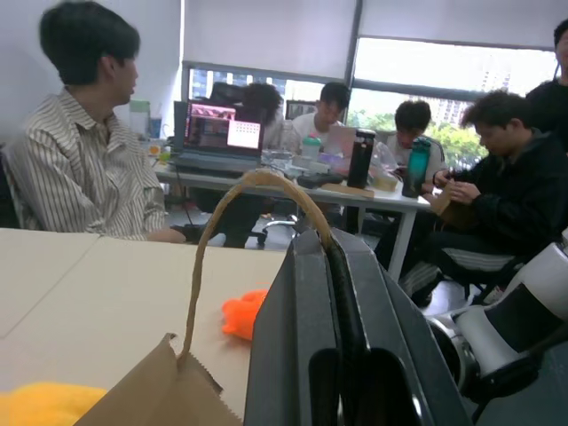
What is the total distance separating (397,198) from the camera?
1386 millimetres

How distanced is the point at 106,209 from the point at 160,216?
176 mm

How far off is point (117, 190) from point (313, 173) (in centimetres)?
76.3

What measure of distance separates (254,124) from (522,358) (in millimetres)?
1325

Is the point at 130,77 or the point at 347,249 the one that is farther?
the point at 130,77

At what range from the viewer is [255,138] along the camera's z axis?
148.2 centimetres

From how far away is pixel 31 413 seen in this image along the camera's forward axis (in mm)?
275

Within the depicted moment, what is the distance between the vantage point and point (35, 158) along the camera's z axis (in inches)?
33.18

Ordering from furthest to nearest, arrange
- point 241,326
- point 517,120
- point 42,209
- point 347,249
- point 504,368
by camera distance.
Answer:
point 517,120 > point 42,209 > point 241,326 > point 504,368 > point 347,249

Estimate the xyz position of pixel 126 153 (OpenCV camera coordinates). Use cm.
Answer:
(-47.2, -18.8, 106.0)

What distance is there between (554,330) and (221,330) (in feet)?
1.186

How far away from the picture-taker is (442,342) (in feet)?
0.976

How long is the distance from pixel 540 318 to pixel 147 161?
3.677 ft

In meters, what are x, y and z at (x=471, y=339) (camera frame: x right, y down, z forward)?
(0.164, 0.108, 0.297)

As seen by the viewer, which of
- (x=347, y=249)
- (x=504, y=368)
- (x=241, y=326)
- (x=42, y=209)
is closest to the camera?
(x=347, y=249)

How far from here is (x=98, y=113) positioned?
953 mm

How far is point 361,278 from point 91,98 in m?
1.051

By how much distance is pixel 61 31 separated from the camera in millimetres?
831

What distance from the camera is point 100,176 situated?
97.5cm

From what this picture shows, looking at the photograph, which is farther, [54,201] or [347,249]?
[54,201]

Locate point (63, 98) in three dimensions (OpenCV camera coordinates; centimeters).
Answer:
(-56.4, -30.2, 89.6)

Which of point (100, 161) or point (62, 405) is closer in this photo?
point (62, 405)

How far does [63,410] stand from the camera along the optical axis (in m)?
0.284
